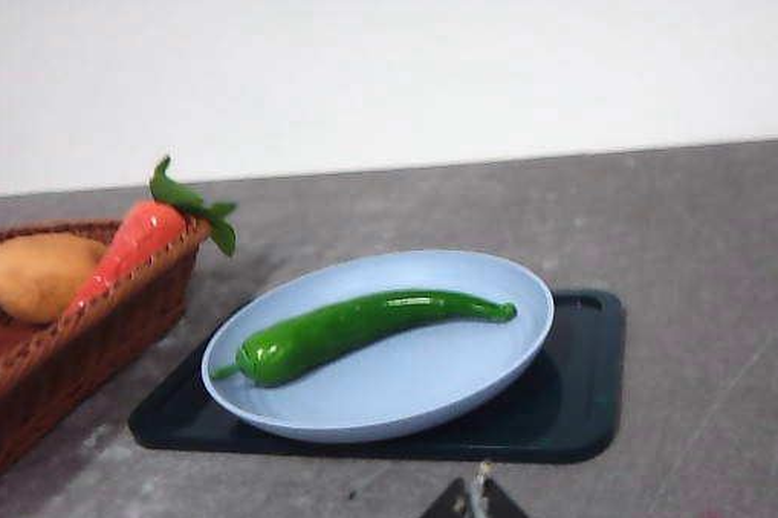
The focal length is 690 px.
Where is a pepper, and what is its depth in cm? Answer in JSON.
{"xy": [278, 353], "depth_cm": 38.0}
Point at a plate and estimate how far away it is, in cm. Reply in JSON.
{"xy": [401, 387], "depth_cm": 37.9}
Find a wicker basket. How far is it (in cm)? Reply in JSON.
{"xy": [34, 372], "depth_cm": 35.3}
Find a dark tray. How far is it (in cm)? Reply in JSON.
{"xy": [557, 414], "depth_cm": 34.5}
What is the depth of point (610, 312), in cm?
42.2
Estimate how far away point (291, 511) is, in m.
0.315
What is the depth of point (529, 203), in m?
0.619
